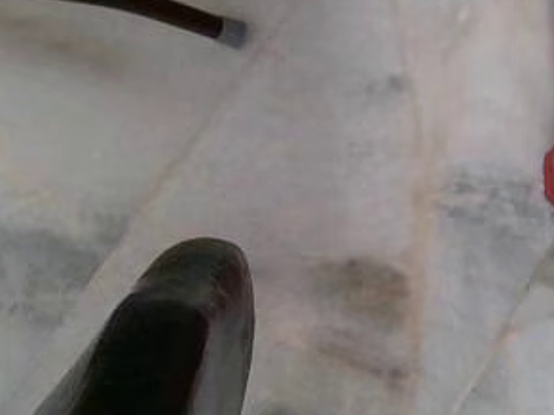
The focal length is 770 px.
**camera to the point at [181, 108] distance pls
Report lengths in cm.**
I'd say 70.8cm.

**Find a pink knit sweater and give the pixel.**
The camera can't see the pink knit sweater from here.

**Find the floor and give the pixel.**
[36, 126]

